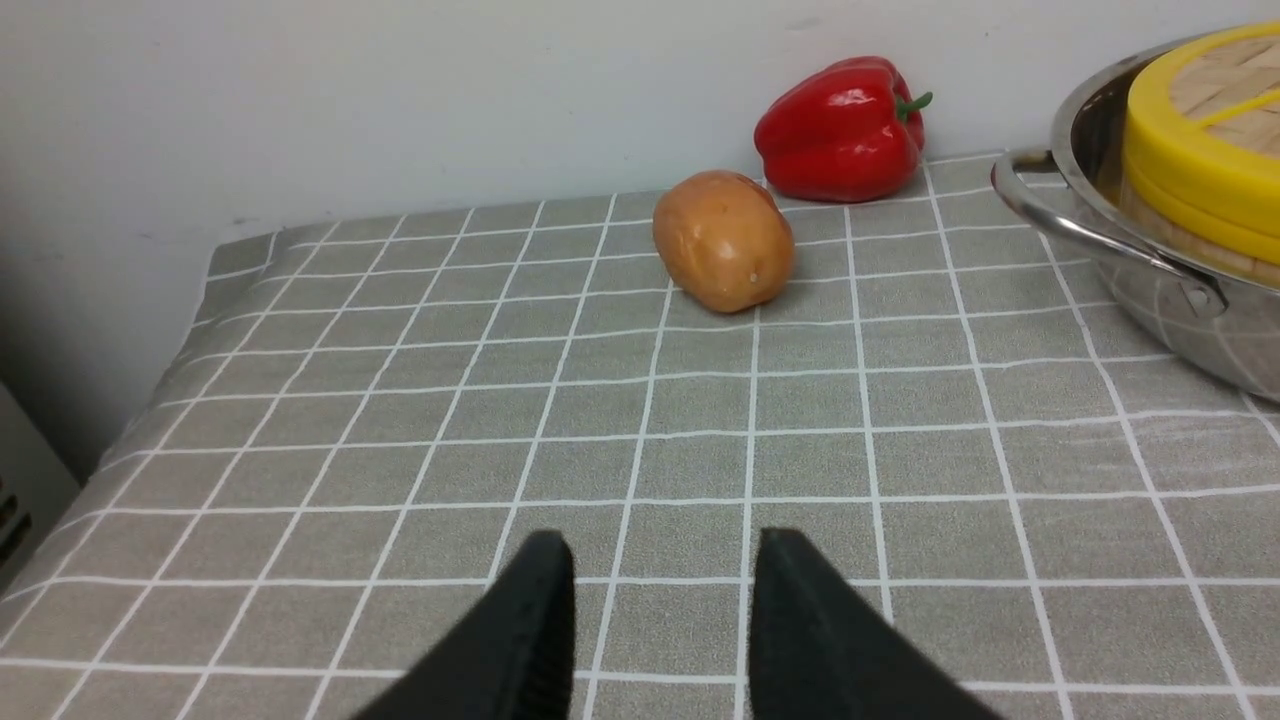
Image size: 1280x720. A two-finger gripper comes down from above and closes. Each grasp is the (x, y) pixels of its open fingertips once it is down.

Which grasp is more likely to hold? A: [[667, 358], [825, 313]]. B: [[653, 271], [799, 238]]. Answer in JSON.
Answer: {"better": "B", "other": "misses"}

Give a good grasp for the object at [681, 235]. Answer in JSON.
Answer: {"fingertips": [[650, 276], [794, 228]]}

